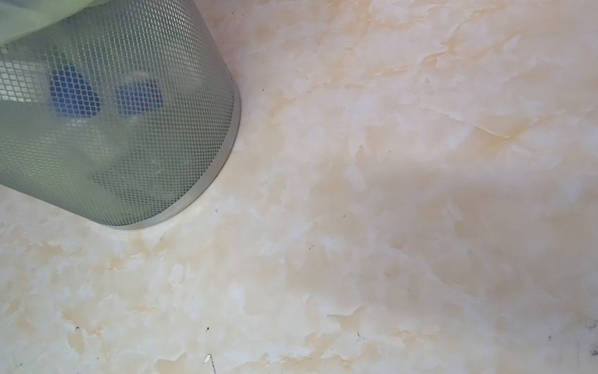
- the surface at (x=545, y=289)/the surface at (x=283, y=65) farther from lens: The surface at (x=283, y=65)
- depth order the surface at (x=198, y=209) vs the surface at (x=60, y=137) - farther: The surface at (x=198, y=209)
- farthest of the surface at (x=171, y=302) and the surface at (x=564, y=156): The surface at (x=171, y=302)
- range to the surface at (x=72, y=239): 379 mm
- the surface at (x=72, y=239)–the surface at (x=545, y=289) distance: 422 mm
